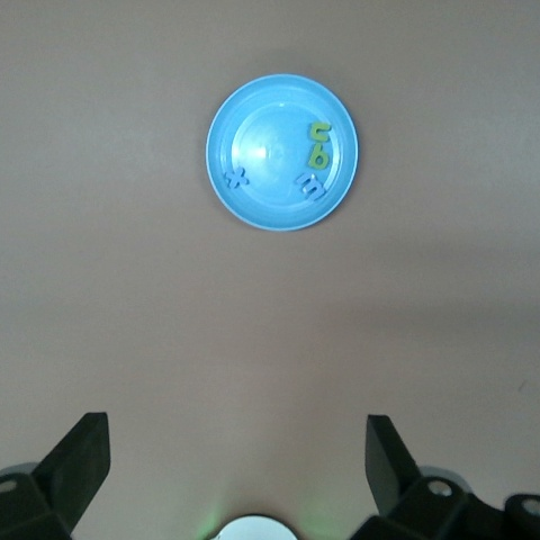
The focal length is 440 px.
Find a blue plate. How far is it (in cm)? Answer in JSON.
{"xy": [267, 125], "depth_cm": 58.3}
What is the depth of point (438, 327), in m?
0.62
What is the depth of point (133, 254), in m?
0.64
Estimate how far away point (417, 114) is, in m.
0.57
